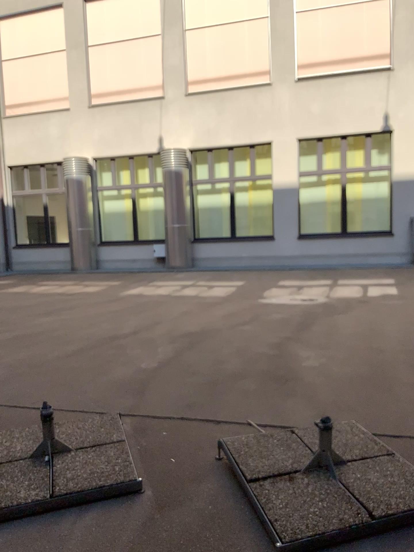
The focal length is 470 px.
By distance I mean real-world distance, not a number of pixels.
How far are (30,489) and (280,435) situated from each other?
1.32m

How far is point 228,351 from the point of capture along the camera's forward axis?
4805 mm

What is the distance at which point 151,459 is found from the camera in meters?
2.58

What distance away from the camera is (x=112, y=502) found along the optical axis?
7.37ft

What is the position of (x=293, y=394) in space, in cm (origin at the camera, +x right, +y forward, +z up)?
(64, 347, -90)

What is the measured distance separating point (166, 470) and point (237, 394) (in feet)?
3.79

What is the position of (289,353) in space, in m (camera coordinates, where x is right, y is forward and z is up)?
(0.80, 4.62, -0.79)

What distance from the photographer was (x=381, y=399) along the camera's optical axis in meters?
3.34

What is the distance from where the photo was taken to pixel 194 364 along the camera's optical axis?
439cm

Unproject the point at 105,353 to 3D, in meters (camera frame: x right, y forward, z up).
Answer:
(-1.05, 4.80, -0.82)

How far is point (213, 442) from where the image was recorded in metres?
2.75

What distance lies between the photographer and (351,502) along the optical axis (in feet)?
6.66

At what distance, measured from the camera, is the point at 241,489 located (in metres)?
2.26

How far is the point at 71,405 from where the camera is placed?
3.42m

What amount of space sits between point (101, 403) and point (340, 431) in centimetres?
175

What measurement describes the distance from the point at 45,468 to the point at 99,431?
403 millimetres
